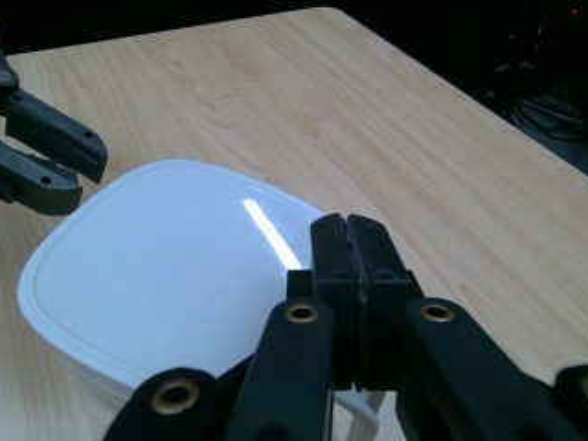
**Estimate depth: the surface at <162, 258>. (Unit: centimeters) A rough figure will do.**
10 cm

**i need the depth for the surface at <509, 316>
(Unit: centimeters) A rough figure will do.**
24 cm

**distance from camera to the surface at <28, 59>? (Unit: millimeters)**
411 mm

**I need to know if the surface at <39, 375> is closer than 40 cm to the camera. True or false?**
True

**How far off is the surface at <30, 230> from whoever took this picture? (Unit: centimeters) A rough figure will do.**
27 cm

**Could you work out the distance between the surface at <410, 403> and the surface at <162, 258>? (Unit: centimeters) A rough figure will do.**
6 cm

